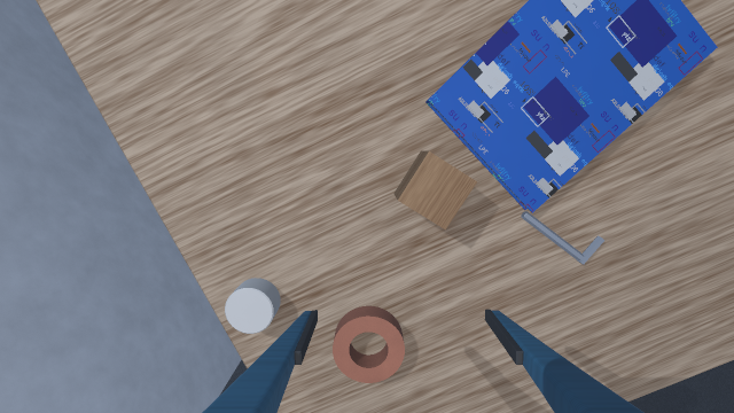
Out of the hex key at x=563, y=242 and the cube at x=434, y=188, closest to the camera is the cube.
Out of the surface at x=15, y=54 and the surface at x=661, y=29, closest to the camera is the surface at x=661, y=29.
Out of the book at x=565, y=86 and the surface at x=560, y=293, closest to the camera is the book at x=565, y=86.
